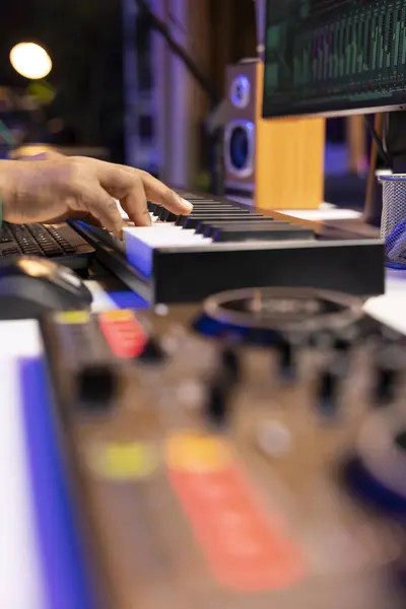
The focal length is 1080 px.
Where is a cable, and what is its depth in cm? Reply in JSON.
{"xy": [379, 143], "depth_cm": 134.3}
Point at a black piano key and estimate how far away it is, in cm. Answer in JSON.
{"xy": [263, 232], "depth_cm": 87.8}
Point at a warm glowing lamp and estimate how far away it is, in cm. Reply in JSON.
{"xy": [30, 61], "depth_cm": 207.8}
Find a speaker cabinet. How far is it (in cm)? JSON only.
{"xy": [269, 148], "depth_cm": 156.9}
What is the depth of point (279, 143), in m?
1.572
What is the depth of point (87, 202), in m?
0.981
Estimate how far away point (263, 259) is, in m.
0.847
